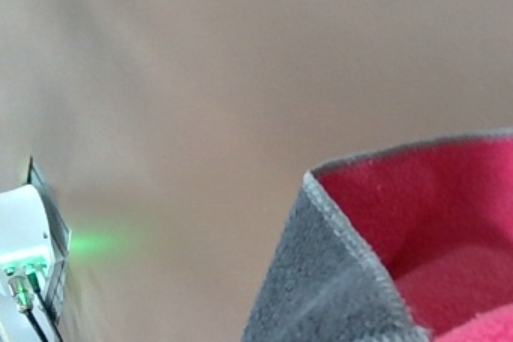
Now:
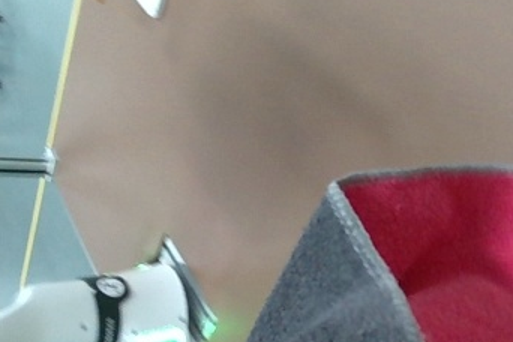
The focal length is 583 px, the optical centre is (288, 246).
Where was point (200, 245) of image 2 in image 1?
[58, 164]
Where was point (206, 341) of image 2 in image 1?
[68, 255]
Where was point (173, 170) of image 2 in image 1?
[26, 90]
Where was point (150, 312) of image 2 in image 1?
[12, 231]
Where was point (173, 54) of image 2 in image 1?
out of view
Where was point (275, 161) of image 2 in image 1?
[88, 65]
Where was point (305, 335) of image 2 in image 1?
moved
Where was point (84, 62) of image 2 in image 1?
out of view
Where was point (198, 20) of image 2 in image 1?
out of view
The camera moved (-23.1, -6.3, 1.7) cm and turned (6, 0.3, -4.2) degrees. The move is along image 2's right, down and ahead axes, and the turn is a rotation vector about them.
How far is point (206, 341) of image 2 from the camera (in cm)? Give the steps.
Same point in image 1: (68, 255)
Lens distortion: small
Corrected for the turn = (68, 255) rotated by (-6, -0.3, 4.2) degrees = (61, 300)
Disparity in x = 61 − 206 = -145 px
Pixels from centre = 61 − 288 = -227 px
Depth = (focal length × move right − pixels from centre × move ahead) ÷ disparity = (583 × (-23.1) − (-227) × 1.7) ÷ (-145) = (-13467.3 − (-385.9)) ÷ (-145) = -13081.4 ÷ (-145) = 90.2 cm
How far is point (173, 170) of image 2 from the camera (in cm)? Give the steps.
Same point in image 1: (26, 90)
Lens distortion: small
Corrected for the turn = (26, 90) rotated by (-6, -0.3, 4.2) degrees = (38, 135)
Disparity in x = 38 − 173 = -135 px
Pixels from centre = 38 − 288 = -250 px
Depth = (focal length × move right − pixels from centre × move ahead) ÷ disparity = (583 × (-23.1) − (-250) × 1.7) ÷ (-135) = (-13467.3 − (-425)) ÷ (-135) = -13042.3 ÷ (-135) = 96.6 cm
